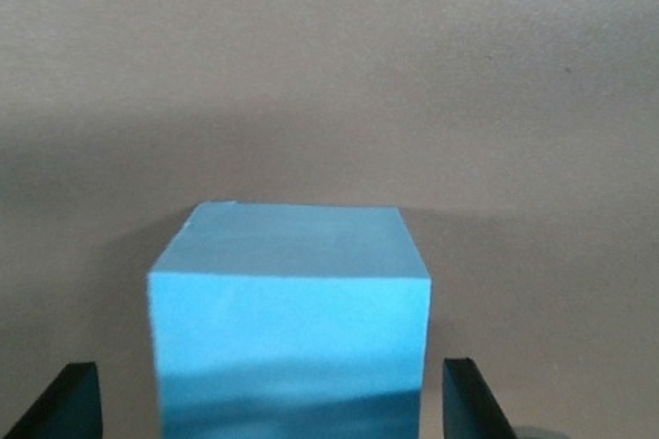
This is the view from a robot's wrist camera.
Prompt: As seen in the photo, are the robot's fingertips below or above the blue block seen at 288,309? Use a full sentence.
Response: In the photo, the robot's fingertips are below the blue block seen at 288,309.

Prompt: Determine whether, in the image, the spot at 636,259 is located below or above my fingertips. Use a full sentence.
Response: In the image, the spot at 636,259 is above the fingertips.

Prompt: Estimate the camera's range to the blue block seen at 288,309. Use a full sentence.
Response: Relative to the camera, the blue block seen at 288,309 sits at a depth of 126 mm.

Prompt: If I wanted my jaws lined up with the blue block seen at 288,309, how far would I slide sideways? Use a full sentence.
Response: Taken left-right from the claw, the blue block seen at 288,309 is located 6 mm right.

